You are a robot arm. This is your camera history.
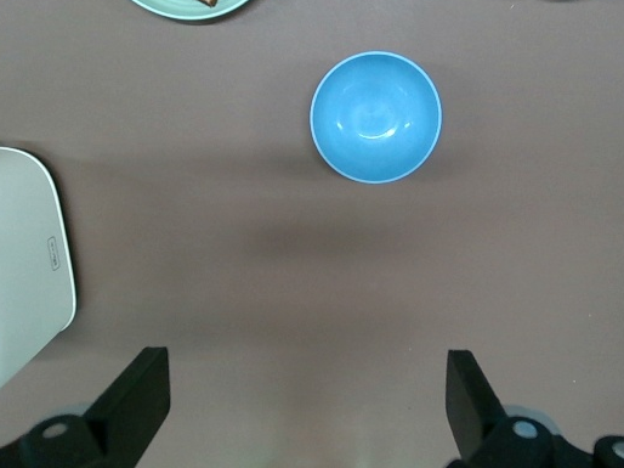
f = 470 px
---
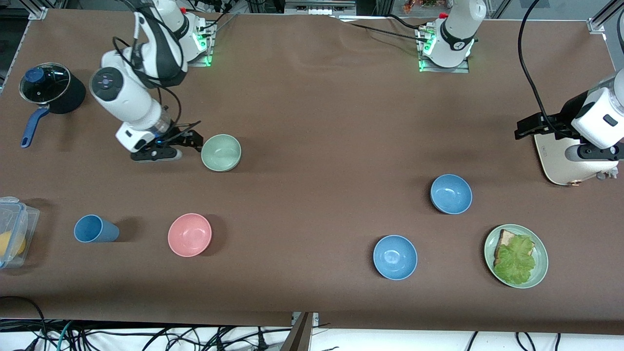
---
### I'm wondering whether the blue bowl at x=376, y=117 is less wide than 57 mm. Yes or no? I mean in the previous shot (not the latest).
No

